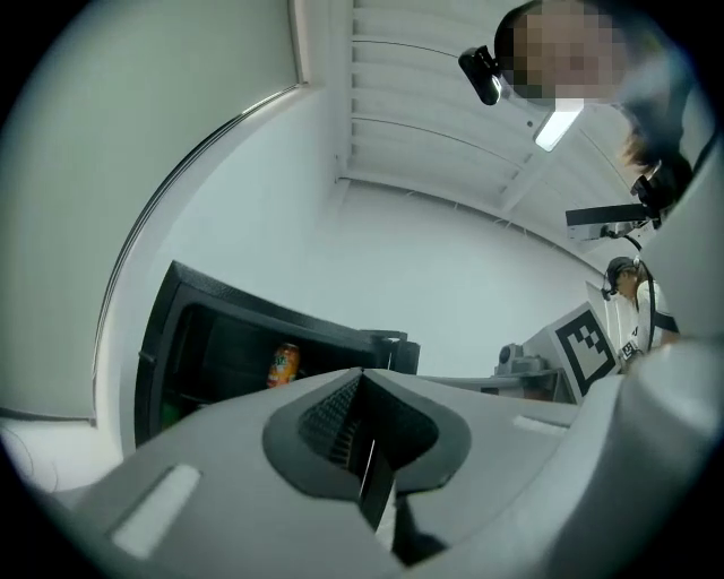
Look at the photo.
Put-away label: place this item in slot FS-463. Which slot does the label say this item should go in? The label says it should go in slot FS-463.
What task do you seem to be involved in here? Possibly handling a can in a black bin.
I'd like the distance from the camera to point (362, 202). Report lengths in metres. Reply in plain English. It's roughly 1.75 m from the lens.
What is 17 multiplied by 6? It's 102.
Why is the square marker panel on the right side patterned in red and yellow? It isn't; it's black and white.
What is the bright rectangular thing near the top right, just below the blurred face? A ceiling light.
